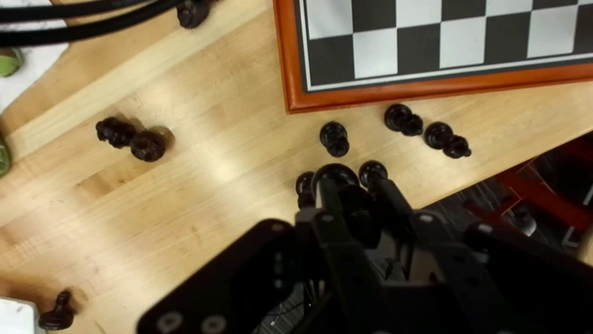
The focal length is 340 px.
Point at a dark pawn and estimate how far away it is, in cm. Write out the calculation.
Position in the image: (116, 131)
Opposite edges: (109, 142), (119, 121)
Size in pixels = sqrt((119 - 109)^2 + (142 - 121)^2) = 23 px
True size: about 2.4 cm
Distance = focal length * true size / size in pixels = 340 * 2.4 / 23 = 35.5 cm
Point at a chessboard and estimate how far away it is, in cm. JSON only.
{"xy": [375, 51], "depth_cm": 31.6}
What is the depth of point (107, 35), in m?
0.334
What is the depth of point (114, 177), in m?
0.384
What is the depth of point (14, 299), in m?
0.412
